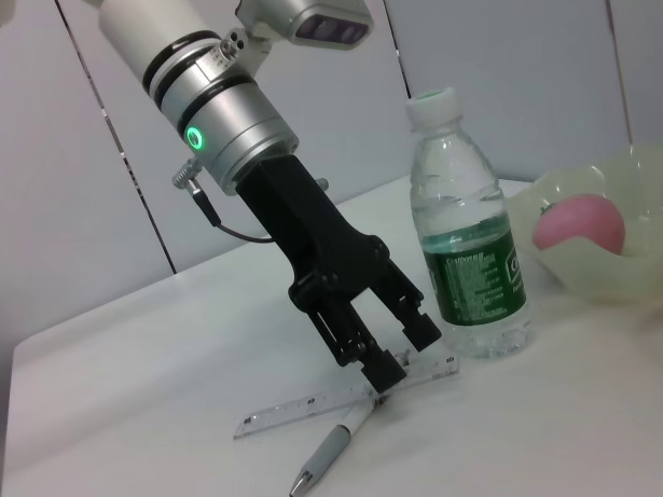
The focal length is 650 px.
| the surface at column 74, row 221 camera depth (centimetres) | 80.6 |
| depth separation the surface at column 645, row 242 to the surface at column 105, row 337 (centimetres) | 18.7 |
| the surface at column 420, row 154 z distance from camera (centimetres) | 41.2 |
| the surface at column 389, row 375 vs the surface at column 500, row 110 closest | surface at column 389, row 375 |
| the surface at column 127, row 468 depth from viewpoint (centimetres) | 44.9 |
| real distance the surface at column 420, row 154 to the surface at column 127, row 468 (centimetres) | 28.8 |
